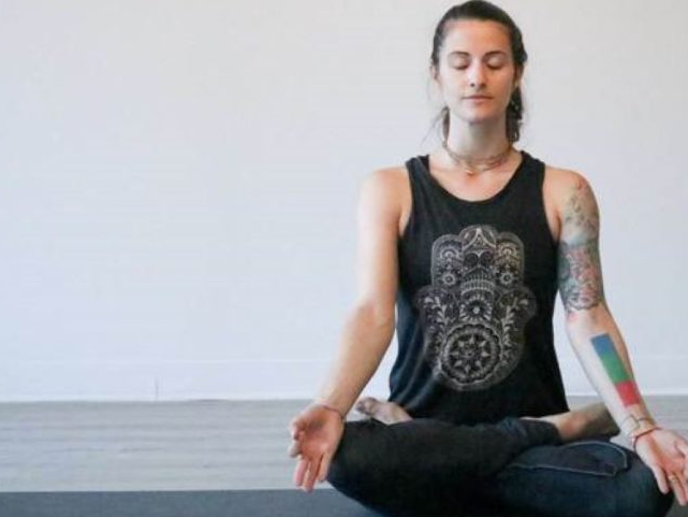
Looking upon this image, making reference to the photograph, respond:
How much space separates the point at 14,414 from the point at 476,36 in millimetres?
2409

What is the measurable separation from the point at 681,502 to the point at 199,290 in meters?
2.63

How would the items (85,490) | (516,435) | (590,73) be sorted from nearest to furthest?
(516,435), (85,490), (590,73)

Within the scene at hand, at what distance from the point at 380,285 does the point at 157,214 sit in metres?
2.27

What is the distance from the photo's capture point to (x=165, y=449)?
3752mm

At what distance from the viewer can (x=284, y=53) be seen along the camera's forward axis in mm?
4830

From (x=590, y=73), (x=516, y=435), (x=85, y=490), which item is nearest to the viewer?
(x=516, y=435)

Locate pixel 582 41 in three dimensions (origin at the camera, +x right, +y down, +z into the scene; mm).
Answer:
(787, -717, 4761)

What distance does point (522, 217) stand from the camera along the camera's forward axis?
109 inches

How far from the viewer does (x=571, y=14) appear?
476 centimetres

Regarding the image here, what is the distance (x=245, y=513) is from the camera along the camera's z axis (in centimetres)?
277

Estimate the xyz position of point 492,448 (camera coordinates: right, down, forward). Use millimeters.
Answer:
(265, 340, 2595)

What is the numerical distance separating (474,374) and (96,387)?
2422mm

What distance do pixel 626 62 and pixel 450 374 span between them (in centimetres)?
231

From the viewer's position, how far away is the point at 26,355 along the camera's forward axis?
4.92 metres

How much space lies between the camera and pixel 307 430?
8.08 ft

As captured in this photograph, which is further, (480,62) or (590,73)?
(590,73)

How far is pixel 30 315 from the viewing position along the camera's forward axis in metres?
4.93

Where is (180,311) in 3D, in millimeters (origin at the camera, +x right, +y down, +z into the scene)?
(-545, 176, 4898)

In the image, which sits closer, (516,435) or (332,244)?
(516,435)

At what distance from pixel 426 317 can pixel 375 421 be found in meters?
0.25

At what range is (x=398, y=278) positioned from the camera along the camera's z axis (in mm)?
2821

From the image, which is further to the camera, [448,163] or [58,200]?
[58,200]
